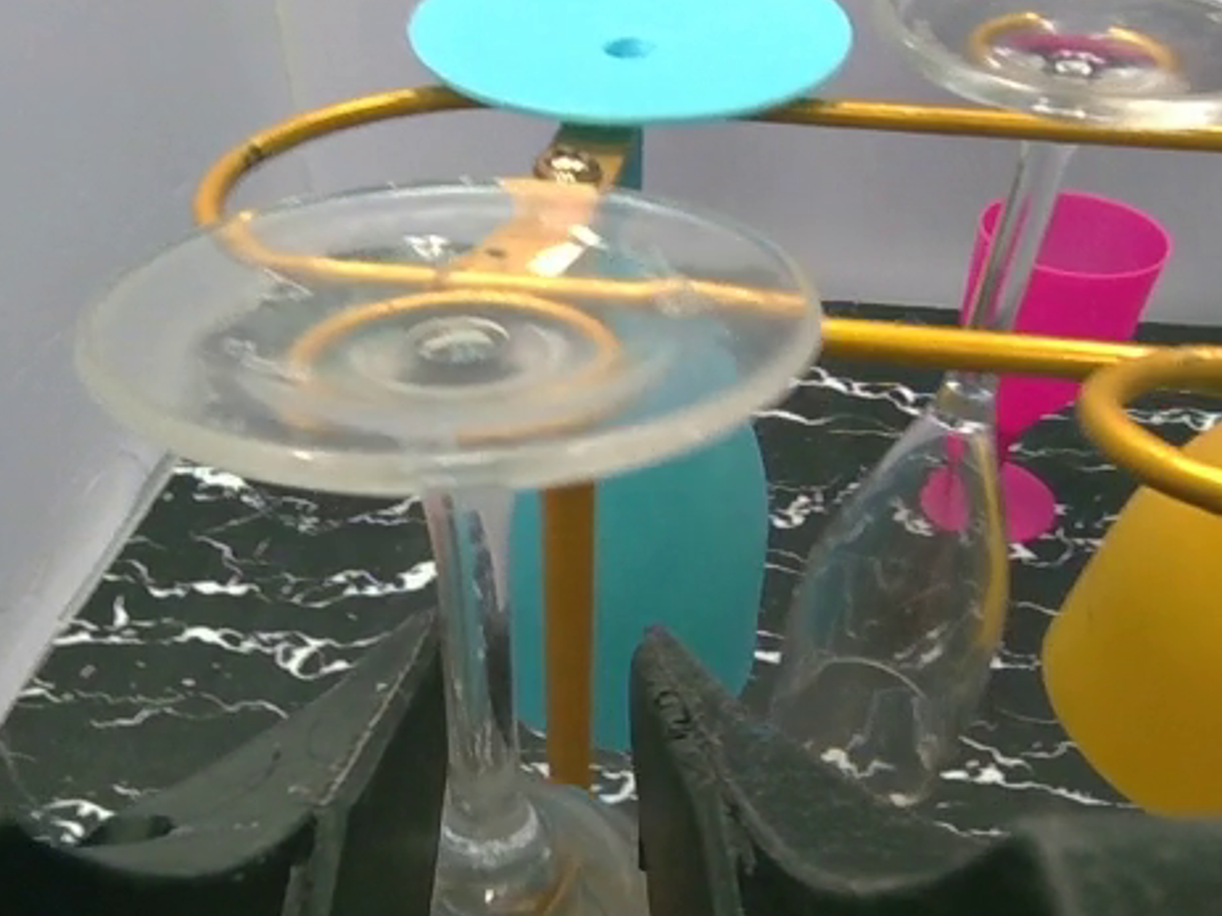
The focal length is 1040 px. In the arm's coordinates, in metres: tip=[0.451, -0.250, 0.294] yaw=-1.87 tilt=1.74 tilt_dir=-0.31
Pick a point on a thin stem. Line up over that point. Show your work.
Thin stem: pixel (465, 521)
Where the gripper would land: (535, 648)
Error right in the image ≈ -0.006 m
Error up in the image ≈ -0.018 m (as if seen from straight overhead; perspective puts the point's pixel above the landing spot)
Image right, in the arm's axes = (cos(yaw), sin(yaw)) = (cos(-1.87), sin(-1.87)) = (-0.295, -0.956)
Image up, in the arm's axes = (-sin(yaw), cos(yaw)) = (0.956, -0.295)
Move = error right × image right + error up × image up = -0.006 × (-0.295, -0.956) + (-0.018) × (0.956, -0.295) = (-0.015, 0.011) m
Target = tip + move = (0.451, -0.250) + (-0.015, 0.011) = (0.436, -0.239) m
Length of the move = √((-0.015)² + 0.011²) = 0.019 m
Lined up to begin with (within 0.02 m)? 0.019 < 0.02, so yes
